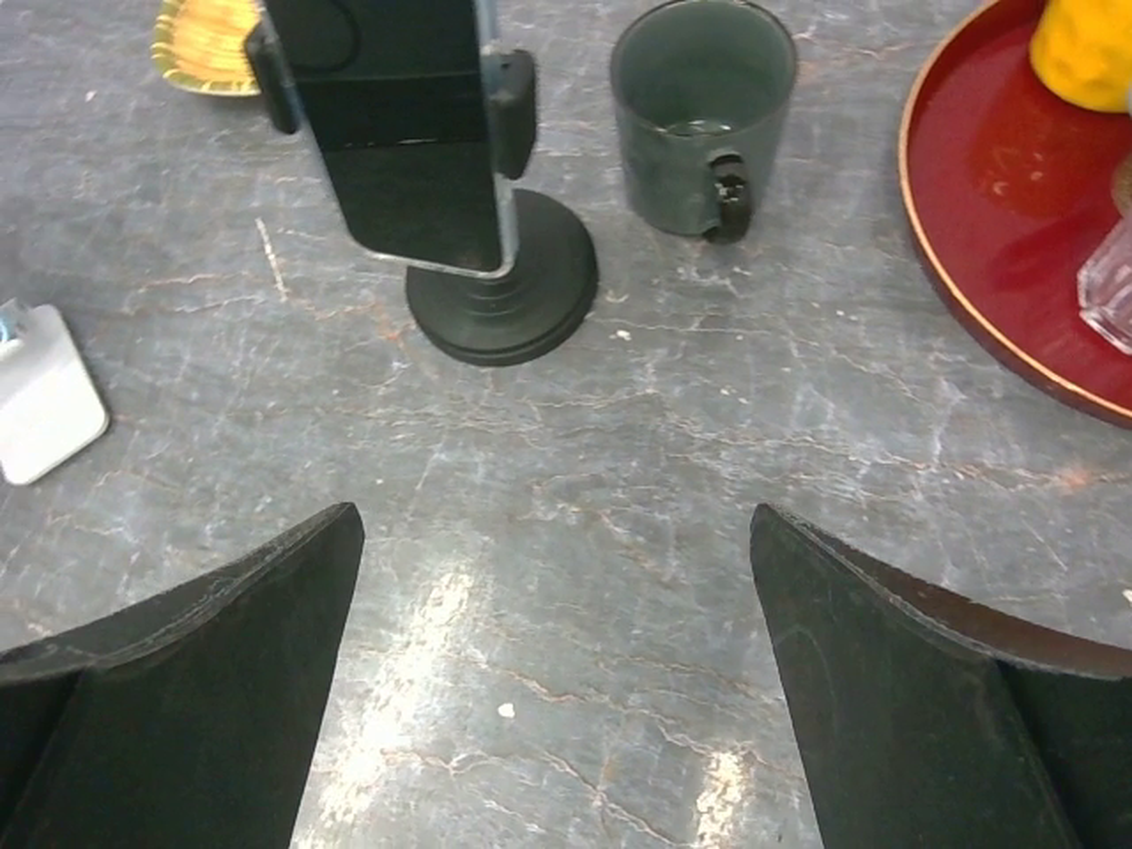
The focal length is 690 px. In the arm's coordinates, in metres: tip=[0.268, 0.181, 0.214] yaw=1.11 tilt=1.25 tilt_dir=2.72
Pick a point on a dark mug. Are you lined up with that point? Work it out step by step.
Dark mug: at (704, 69)
Where the gripper would land if lowered straight down: (618, 623)
Offset right in the picture ~ 0.063 m
Offset up in the picture ~ 0.285 m
Picture right, in the arm's axes = (cos(yaw), sin(yaw)) = (cos(1.11), sin(1.11)) = (0.445, 0.896)
Picture up, in the arm's axes = (-sin(yaw), cos(yaw)) = (-0.896, 0.445)
Move = offset right * picture right + offset up * picture up = 0.063 * (0.445, 0.896) + 0.285 * (-0.896, 0.445) = (-0.227, 0.183) m
New position = tip + move = (0.268, 0.181) + (-0.227, 0.183) = (0.041, 0.364) m
Distance to move = sqrt((-0.227)**2 + 0.183**2) = 0.292 m
Lined up (within 0.02 m)? 0.292 >= 0.02, so no
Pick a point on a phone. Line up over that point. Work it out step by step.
Phone: at (395, 78)
Where the gripper would land if lowered straight down: (618, 623)
Offset right in the picture ~ -0.052 m
Offset up in the picture ~ 0.147 m
Picture right, in the arm's axes = (cos(yaw), sin(yaw)) = (cos(1.11), sin(1.11)) = (0.445, 0.896)
Picture up, in the arm's axes = (-sin(yaw), cos(yaw)) = (-0.896, 0.445)
Move = offset right * picture right + offset up * picture up = -0.052 * (0.445, 0.896) + 0.147 * (-0.896, 0.445) = (-0.155, 0.019) m
New position = tip + move = (0.268, 0.181) + (-0.155, 0.019) = (0.113, 0.200) m
Distance to move = sqrt((-0.155)**2 + 0.019**2) = 0.156 m
Lined up before moving (within 0.02 m)? 0.156 >= 0.02, so no
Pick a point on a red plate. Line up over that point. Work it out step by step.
Red plate: at (1009, 167)
Where the gripper would land if lowered straight down: (618, 623)
Offset right in the picture ~ 0.231 m
Offset up in the picture ~ 0.239 m
Picture right, in the arm's axes = (cos(yaw), sin(yaw)) = (cos(1.11), sin(1.11)) = (0.445, 0.896)
Picture up, in the arm's axes = (-sin(yaw), cos(yaw)) = (-0.896, 0.445)
Move = offset right * picture right + offset up * picture up = 0.231 * (0.445, 0.896) + 0.239 * (-0.896, 0.445) = (-0.111, 0.313) m
New position = tip + move = (0.268, 0.181) + (-0.111, 0.313) = (0.157, 0.494) m
Distance to move = sqrt((-0.111)**2 + 0.313**2) = 0.332 m
Lined up before moving (within 0.02 m)? 0.332 >= 0.02, so no
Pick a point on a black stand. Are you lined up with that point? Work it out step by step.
Black stand: at (517, 317)
Where the gripper would land if lowered straight down: (618, 623)
Offset right in the picture ~ -0.047 m
Offset up in the picture ~ 0.160 m
Picture right, in the arm's axes = (cos(yaw), sin(yaw)) = (cos(1.11), sin(1.11)) = (0.445, 0.896)
Picture up, in the arm's axes = (-sin(yaw), cos(yaw)) = (-0.896, 0.445)
Move = offset right * picture right + offset up * picture up = -0.047 * (0.445, 0.896) + 0.160 * (-0.896, 0.445) = (-0.164, 0.029) m
New position = tip + move = (0.268, 0.181) + (-0.164, 0.029) = (0.104, 0.210) m
Distance to move = sqrt((-0.164)**2 + 0.029**2) = 0.167 m
Lined up (within 0.02 m)? 0.167 >= 0.02, so no
